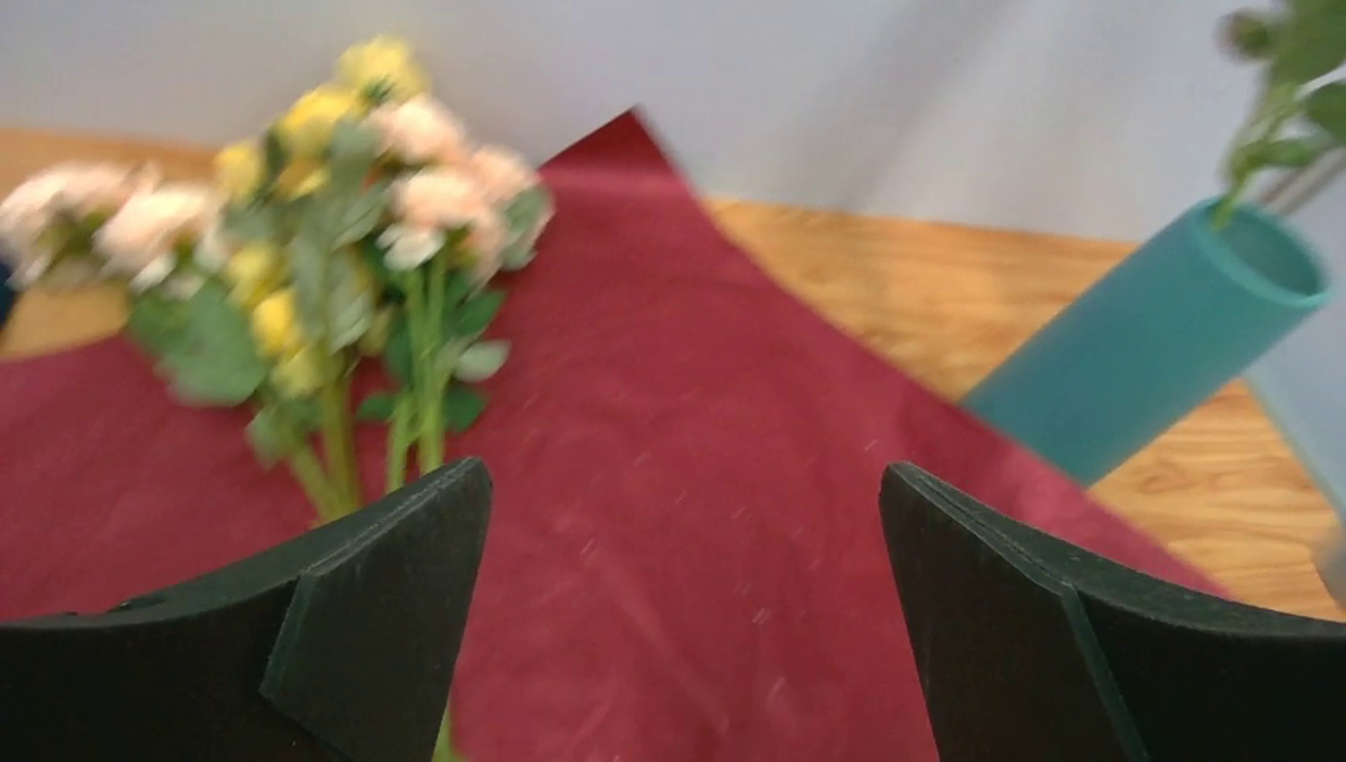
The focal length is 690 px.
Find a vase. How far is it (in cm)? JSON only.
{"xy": [1213, 289], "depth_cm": 31.2}
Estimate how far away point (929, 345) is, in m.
0.545
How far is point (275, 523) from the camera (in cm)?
35.4
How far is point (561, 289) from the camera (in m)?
0.492
